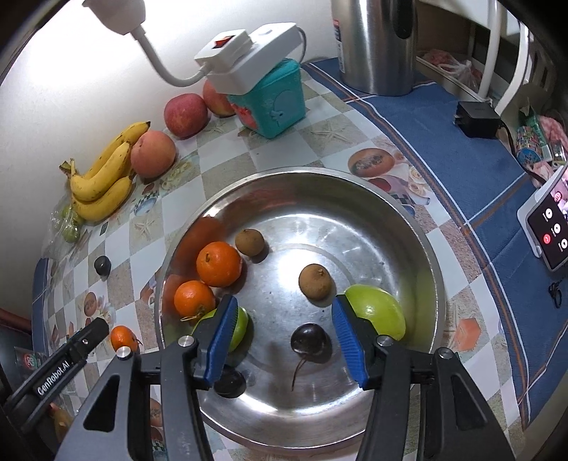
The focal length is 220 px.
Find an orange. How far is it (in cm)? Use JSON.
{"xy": [219, 263], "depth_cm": 17.1}
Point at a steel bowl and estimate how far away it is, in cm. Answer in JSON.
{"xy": [330, 218], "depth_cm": 19.2}
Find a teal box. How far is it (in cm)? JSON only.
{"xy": [275, 104], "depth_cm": 20.9}
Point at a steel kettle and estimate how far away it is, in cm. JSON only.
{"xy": [365, 64], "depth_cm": 21.7}
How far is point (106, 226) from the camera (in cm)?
28.4
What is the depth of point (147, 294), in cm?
21.5
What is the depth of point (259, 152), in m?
0.25
